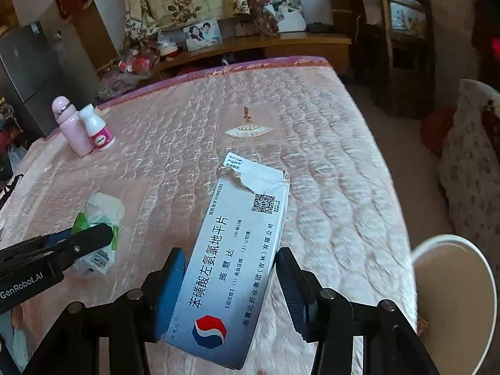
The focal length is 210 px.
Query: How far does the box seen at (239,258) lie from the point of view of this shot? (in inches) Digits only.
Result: 4.1
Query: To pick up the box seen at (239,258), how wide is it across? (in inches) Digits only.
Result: 1.7
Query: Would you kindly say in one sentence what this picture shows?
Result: The picture shows a gripper at a white box with Chinese writing, in a cluttered room in a home.
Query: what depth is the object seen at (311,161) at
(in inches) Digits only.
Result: 9.2
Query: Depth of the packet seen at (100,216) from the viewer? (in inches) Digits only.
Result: 6.4
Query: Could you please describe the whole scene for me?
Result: A gripper with black and blue fingers is at a white medicine box with Chinese writing and a red and blue logo, over a table with a pale, textured cover. A crumpled white and green packet is on the left, with a pink bottle and a white and pink bottle farther back. Around the table are a white bin on the right and a wooden surface with photos and other items in the background.
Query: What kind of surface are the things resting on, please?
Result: A table with a pale, textured cover
